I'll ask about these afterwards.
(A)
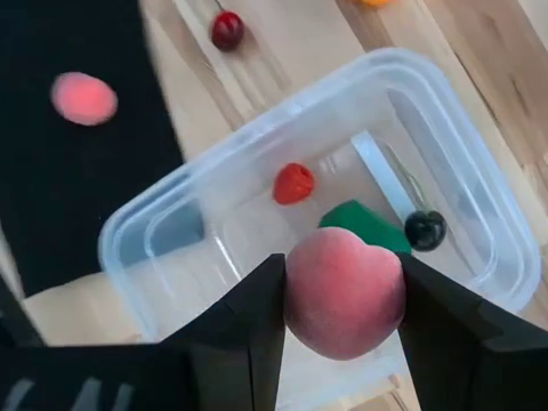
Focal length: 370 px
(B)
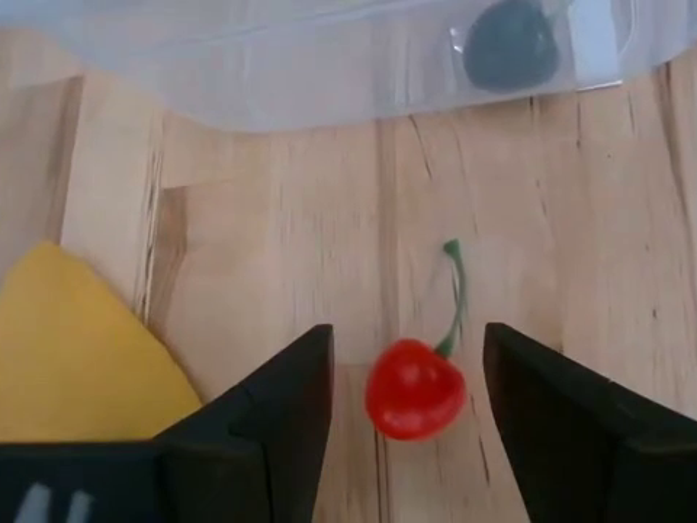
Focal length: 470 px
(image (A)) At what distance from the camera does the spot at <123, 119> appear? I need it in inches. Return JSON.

{"value_in": 10.3}

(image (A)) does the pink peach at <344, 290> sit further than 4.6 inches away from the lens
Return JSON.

{"value": false}

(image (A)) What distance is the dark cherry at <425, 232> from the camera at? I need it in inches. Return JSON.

{"value_in": 8.2}

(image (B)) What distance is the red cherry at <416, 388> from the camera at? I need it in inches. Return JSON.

{"value_in": 4.5}

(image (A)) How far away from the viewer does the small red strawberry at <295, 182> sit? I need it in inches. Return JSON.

{"value_in": 8.7}

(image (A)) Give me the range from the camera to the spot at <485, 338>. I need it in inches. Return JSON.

{"value_in": 2.2}

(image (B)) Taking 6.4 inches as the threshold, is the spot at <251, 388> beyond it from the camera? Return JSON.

{"value": false}

